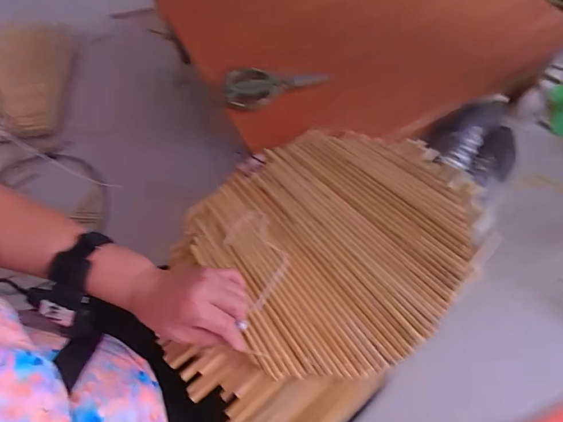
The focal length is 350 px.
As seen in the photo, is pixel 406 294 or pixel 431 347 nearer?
pixel 406 294

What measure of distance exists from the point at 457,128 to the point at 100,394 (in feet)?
2.257

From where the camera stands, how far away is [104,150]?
944mm

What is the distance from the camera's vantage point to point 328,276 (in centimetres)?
41.5

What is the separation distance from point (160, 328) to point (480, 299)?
1.979 feet

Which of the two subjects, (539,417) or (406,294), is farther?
(539,417)

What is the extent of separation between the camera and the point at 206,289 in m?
0.356

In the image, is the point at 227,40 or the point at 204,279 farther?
the point at 227,40

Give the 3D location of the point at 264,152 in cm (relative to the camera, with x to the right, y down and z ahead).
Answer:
(-2.9, -9.5, 56.5)

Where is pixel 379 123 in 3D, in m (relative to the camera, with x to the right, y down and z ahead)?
(0.187, -0.168, 0.665)

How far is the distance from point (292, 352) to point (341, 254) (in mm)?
129

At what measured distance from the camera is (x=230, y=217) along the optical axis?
19.46 inches

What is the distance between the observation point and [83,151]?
3.083 feet

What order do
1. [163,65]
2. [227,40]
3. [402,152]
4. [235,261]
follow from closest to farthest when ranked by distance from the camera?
[235,261] → [402,152] → [163,65] → [227,40]

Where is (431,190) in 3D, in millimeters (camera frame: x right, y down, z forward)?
(192, -27, 444)

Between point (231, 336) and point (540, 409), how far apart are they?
592 mm

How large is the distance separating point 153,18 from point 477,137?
1.014 m

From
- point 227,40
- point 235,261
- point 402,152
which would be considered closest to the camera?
point 235,261

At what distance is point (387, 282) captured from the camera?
39.3cm

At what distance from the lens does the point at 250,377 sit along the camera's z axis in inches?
14.47

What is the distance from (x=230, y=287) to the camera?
377 millimetres

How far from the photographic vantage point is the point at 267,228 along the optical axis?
46.7 centimetres

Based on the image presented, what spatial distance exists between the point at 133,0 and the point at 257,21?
399mm
